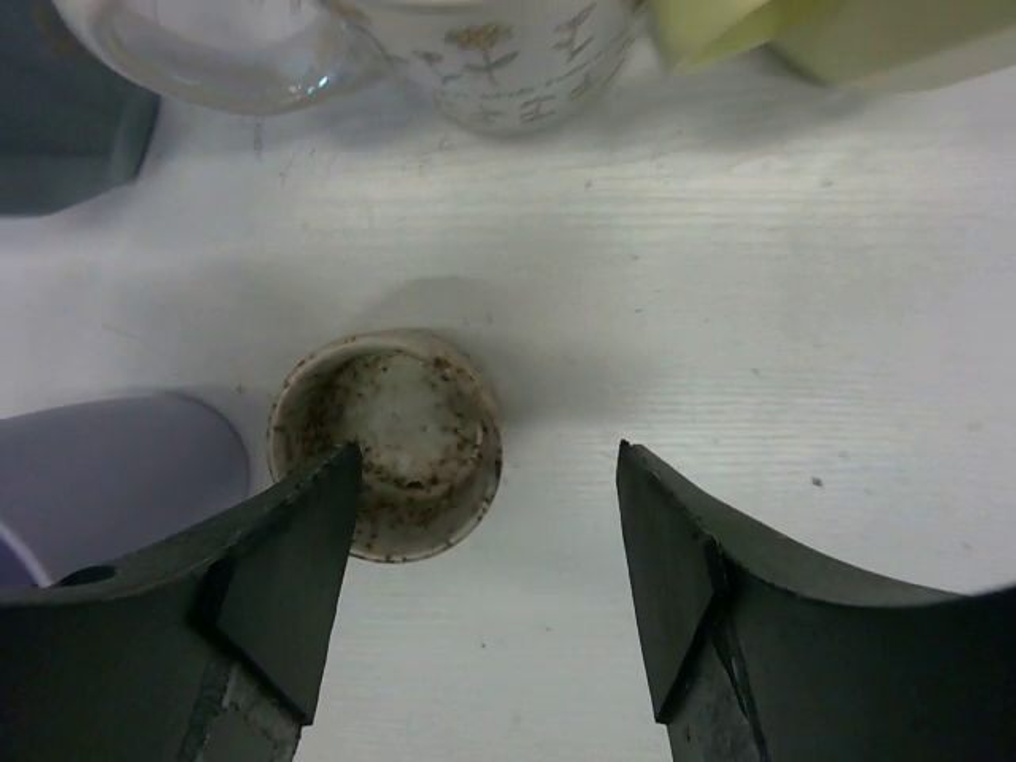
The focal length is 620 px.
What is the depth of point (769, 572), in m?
0.074
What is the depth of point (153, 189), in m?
0.217
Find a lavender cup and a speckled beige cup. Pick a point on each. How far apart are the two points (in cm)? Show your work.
Lavender cup: at (111, 477), depth ≈ 16.2 cm
Speckled beige cup: at (386, 445), depth ≈ 22.6 cm
Offset across the image ≈ 5.9 cm
Depth offset = 22.6 − 16.2 = 6.4 cm
Distance = √(offset across the image² + depth offset²) = √(5.9² + 6.4²) = 8.7 cm
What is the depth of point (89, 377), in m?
0.234
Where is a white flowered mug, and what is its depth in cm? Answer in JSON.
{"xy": [508, 64], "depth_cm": 12.1}
